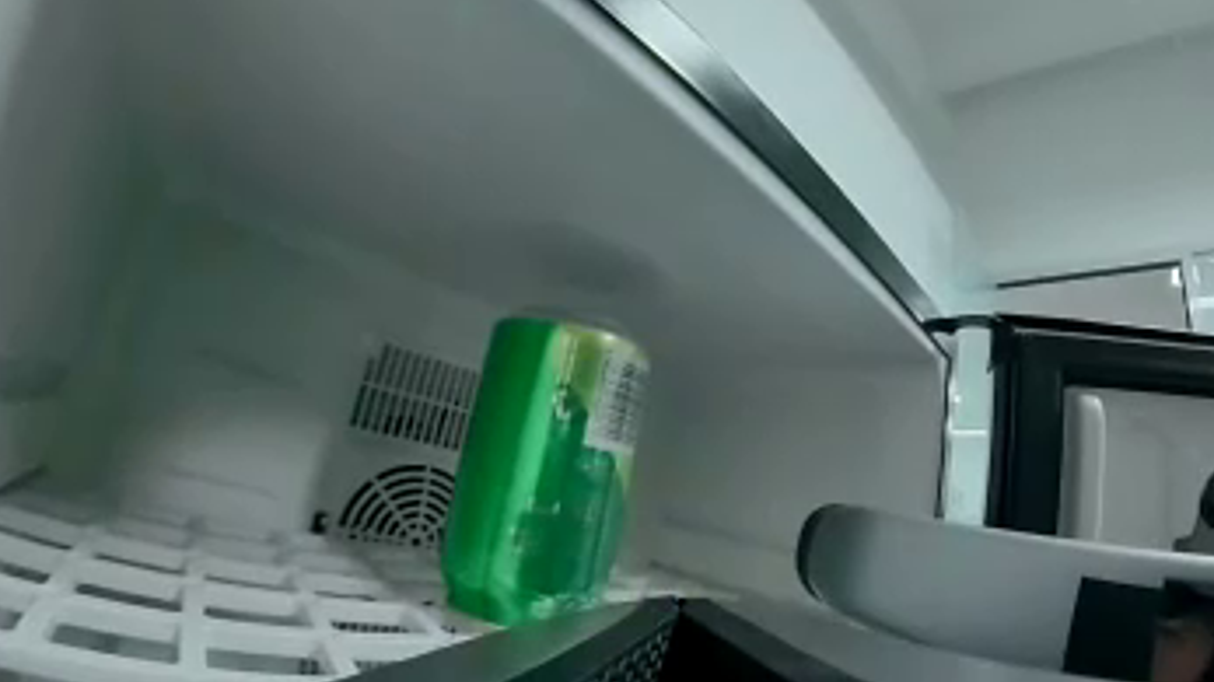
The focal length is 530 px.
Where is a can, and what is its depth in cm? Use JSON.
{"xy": [544, 491], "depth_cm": 17.4}
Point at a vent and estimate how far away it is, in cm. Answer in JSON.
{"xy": [418, 396], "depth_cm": 27.0}
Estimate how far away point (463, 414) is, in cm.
28.8
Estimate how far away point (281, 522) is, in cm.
21.1
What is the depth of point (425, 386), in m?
0.273
